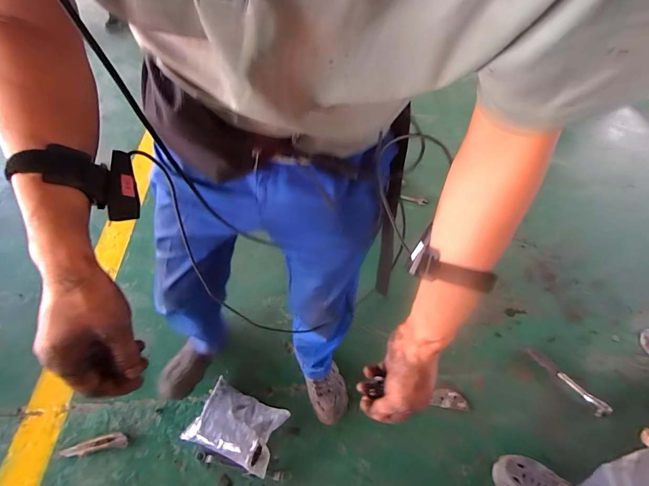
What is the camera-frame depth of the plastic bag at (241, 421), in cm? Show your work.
Edge pixels: (181, 433), (265, 476)
True size across the line of sight ≈ 26.2 cm
Size in pixels = sqrt((265 - 181)^2 + (476 - 433)^2) = 94 px
Focal length ≈ 350 px
Distance = focal length * true size / size in pixels = 350 * 26.2 / 94 = 97.6 cm
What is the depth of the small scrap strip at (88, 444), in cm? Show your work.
Edge pixels: (56, 452), (129, 438)
True size across the line of sight ≈ 19.8 cm
Size in pixels = sqrt((129 - 56)^2 + (452 - 438)^2) = 74 px
Distance = focal length * true size / size in pixels = 350 * 19.8 / 74 = 93.6 cm
